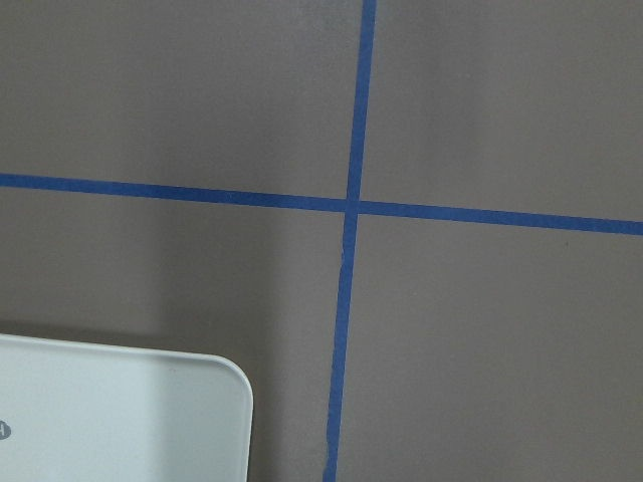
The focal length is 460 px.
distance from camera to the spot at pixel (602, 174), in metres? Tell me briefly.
The depth is 0.347 m.
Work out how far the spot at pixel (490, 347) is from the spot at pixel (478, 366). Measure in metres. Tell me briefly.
~0.017 m
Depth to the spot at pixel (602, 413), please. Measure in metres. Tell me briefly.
Maybe 0.356 m.
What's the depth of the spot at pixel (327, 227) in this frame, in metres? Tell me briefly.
The spot at pixel (327, 227) sits about 0.352 m away.
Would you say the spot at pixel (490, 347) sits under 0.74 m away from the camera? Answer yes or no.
yes
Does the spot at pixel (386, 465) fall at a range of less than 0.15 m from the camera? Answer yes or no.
no
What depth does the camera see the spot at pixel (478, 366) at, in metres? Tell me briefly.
Estimated at 0.356 m.
